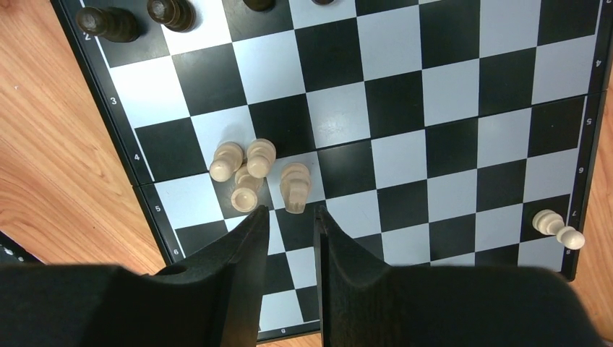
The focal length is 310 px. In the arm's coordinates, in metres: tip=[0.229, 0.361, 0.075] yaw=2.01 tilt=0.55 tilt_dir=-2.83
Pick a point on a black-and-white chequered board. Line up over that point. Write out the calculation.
Black-and-white chequered board: pixel (431, 100)
Where the gripper would land: (291, 212)
Error right in the image: about 0.079 m
Error up in the image: about 0.049 m
Image right, in the arm's axes = (cos(yaw), sin(yaw)) = (cos(2.01), sin(2.01)) = (-0.425, 0.905)
Image up, in the arm's axes = (-sin(yaw), cos(yaw)) = (-0.905, -0.425)
Move = error right * image right + error up * image up = 0.079 * (-0.425, 0.905) + 0.049 * (-0.905, -0.425) = (-0.078, 0.051) m
New position = tip + move = (0.229, 0.361) + (-0.078, 0.051) = (0.151, 0.412) m
Distance to move = sqrt((-0.078)^2 + 0.051^2) = 0.093 m
Lined up before the move (within 0.02 m)? 0.093 >= 0.02, so no
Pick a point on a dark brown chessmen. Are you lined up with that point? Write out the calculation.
Dark brown chessmen: pixel (109, 23)
Where the gripper would land: (291, 212)
Error right in the image: about -0.075 m
Error up in the image: about 0.084 m
Image right, in the arm's axes = (cos(yaw), sin(yaw)) = (cos(2.01), sin(2.01)) = (-0.425, 0.905)
Image up, in the arm's axes = (-sin(yaw), cos(yaw)) = (-0.905, -0.425)
Move = error right * image right + error up * image up = -0.075 * (-0.425, 0.905) + 0.084 * (-0.905, -0.425) = (-0.044, -0.104) m
New position = tip + move = (0.229, 0.361) + (-0.044, -0.104) = (0.185, 0.257) m
Distance to move = sqrt((-0.044)^2 + (-0.104)^2) = 0.113 m
Lined up (within 0.02 m)? 0.113 >= 0.02, so no
